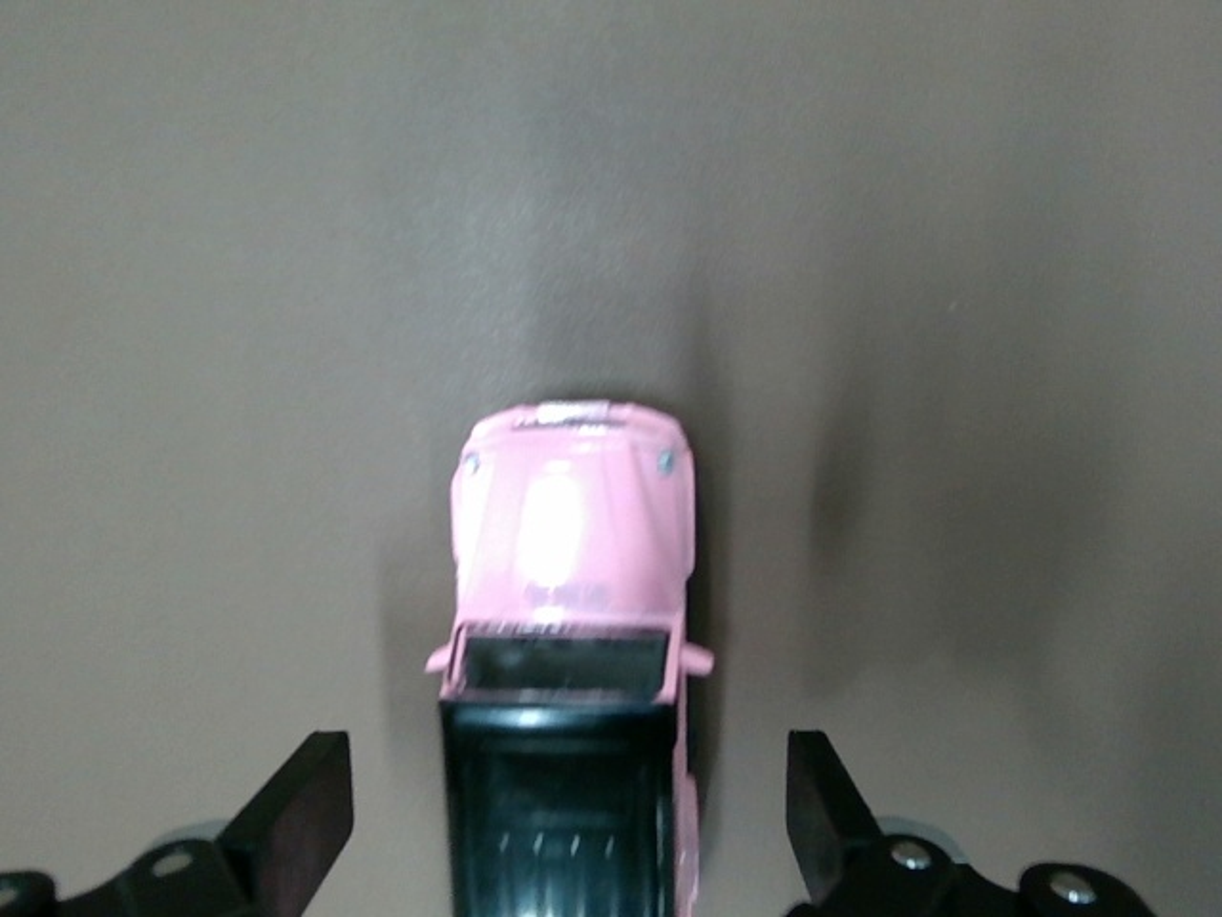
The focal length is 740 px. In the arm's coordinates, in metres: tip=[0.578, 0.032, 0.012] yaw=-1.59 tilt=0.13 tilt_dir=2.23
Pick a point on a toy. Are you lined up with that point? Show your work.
Toy: at (566, 663)
Where the gripper would land: (570, 746)
Offset right in the image ≈ 0.004 m
Offset up in the image ≈ 0.031 m
Image right, in the arm's axes = (cos(yaw), sin(yaw)) = (cos(-1.59), sin(-1.59)) = (-0.019, -1.000)
Image up, in the arm's axes = (-sin(yaw), cos(yaw)) = (1.000, -0.019)
Move = offset right × image right + offset up × image up = 0.004 × (-0.019, -1.000) + 0.031 × (1.000, -0.019) = (0.031, -0.005) m
Goal = tip + move = (0.578, 0.032) + (0.031, -0.005) = (0.609, 0.027) m
Distance to move = √(0.031² + (-0.005)²) = 0.031 m
Lined up (within 0.02 m)? 0.031 ≥ 0.02, so no
